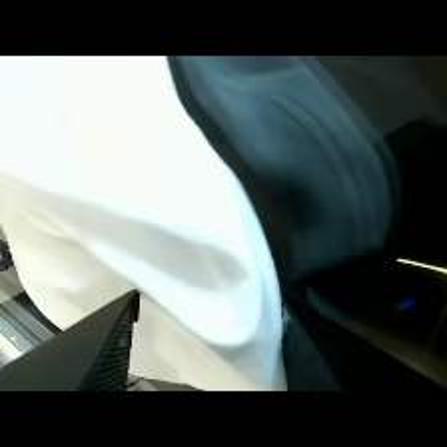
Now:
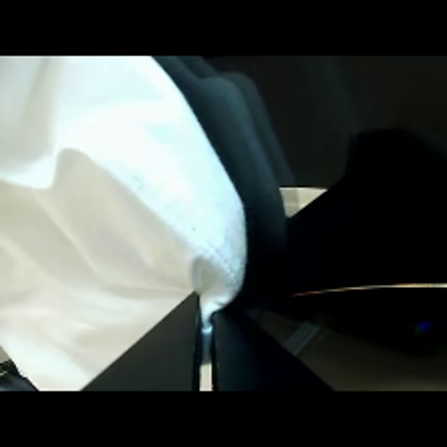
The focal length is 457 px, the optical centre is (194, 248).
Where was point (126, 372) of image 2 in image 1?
on the gripper
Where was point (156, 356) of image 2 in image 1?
on the gripper
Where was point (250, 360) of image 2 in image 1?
on the gripper
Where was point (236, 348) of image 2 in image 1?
on the gripper
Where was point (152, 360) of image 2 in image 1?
on the gripper
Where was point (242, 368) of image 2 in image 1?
on the gripper
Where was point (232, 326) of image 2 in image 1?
on the gripper
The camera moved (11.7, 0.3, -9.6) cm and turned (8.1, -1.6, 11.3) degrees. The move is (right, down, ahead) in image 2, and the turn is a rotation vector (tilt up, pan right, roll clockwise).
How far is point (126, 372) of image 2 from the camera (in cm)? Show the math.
Match in image 1: it moves with the camera, so can't triangulate
Depth ≈ 10.7 cm
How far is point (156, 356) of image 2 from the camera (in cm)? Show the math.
Match in image 1: it moves with the camera, so can't triangulate
Depth ≈ 11.5 cm
